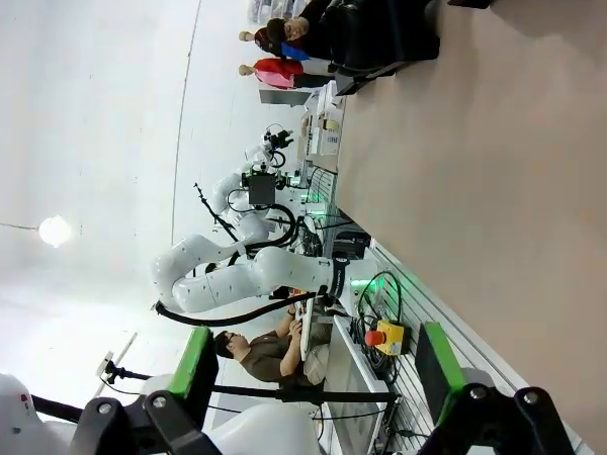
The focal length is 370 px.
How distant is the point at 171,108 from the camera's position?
4567 mm

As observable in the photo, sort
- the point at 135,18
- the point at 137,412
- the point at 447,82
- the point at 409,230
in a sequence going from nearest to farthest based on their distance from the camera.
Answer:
1. the point at 137,412
2. the point at 447,82
3. the point at 409,230
4. the point at 135,18

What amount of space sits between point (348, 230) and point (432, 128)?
71.92 inches

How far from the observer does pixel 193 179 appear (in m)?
4.878

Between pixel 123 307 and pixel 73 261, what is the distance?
1200 mm

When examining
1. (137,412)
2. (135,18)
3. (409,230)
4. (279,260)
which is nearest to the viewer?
(137,412)

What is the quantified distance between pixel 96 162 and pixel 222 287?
431.8 centimetres

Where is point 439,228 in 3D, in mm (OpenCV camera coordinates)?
(195, 0, 500)

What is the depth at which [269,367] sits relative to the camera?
2698 mm

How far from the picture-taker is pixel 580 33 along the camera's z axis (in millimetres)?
222

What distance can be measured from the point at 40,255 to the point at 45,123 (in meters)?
1.879

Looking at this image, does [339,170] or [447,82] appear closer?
[447,82]

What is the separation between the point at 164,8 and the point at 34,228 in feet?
11.855

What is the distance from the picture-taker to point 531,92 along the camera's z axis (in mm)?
303

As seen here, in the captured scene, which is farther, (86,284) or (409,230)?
(86,284)

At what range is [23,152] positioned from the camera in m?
3.962

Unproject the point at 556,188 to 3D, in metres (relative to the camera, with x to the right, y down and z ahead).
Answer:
(0.224, -0.035, 0.269)

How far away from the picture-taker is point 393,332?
0.843 metres

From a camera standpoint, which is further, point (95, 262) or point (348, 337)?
point (95, 262)

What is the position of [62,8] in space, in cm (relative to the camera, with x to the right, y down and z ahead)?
(-340.1, -310.2, 367.7)

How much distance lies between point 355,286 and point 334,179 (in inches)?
49.61

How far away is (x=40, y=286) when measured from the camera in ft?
13.471

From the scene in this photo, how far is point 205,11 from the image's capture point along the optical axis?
14.597ft
